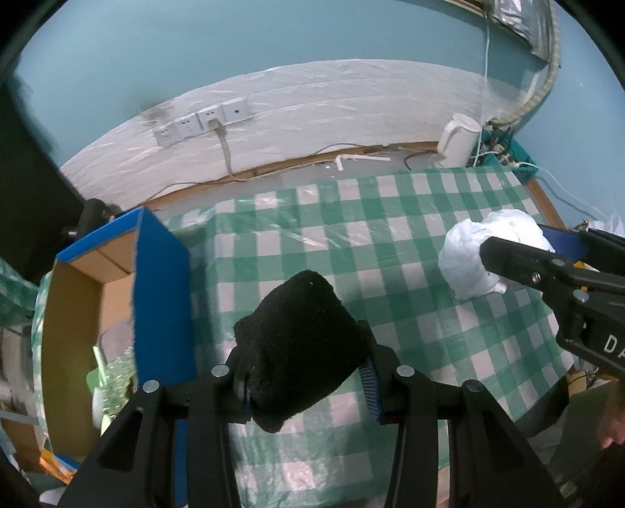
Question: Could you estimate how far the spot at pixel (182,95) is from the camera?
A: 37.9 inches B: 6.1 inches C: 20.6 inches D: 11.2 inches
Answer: C

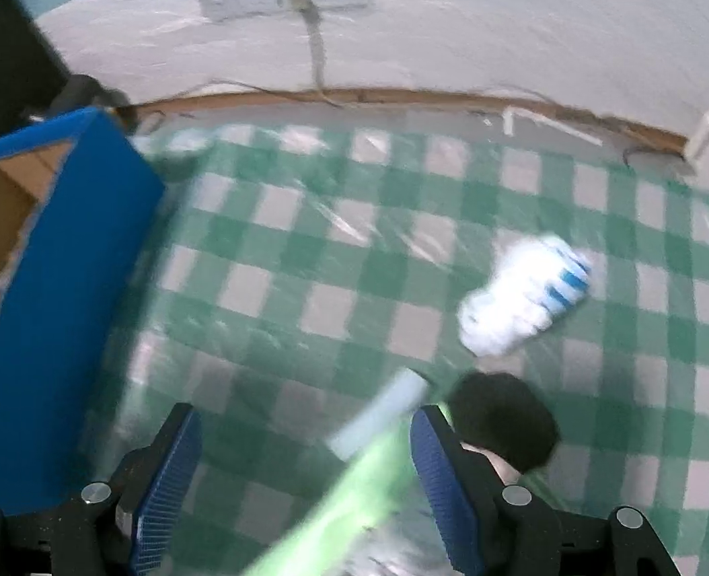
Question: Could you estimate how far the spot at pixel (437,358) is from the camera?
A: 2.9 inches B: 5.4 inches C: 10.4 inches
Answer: C

